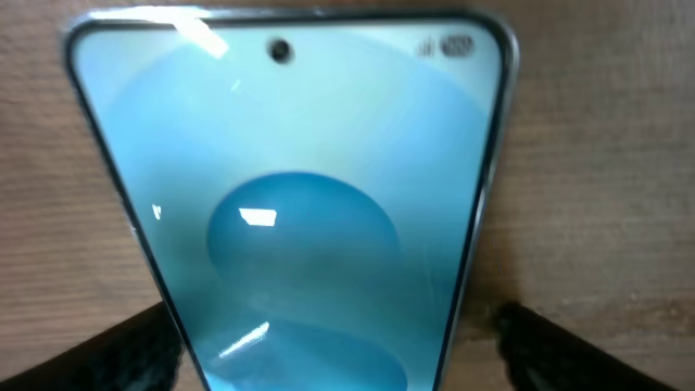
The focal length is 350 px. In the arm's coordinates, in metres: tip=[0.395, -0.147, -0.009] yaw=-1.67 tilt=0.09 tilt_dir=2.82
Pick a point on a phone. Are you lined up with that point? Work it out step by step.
Phone: at (298, 125)
Going straight down, the gripper lands at: (345, 321)
Error right in the image: about -0.008 m
Error up in the image: about 0.057 m
Image right, in the arm's axes = (cos(yaw), sin(yaw)) = (cos(-1.67), sin(-1.67)) = (-0.099, -0.995)
Image up, in the arm's axes = (-sin(yaw), cos(yaw)) = (0.995, -0.099)
Move = error right * image right + error up * image up = -0.008 * (-0.099, -0.995) + 0.057 * (0.995, -0.099) = (0.058, 0.002) m
New position = tip + move = (0.395, -0.147) + (0.058, 0.002) = (0.453, -0.145) m
Distance to move = sqrt(0.058^2 + 0.002^2) = 0.058 m
Lined up (within 0.02 m)? 0.058 >= 0.02, so no
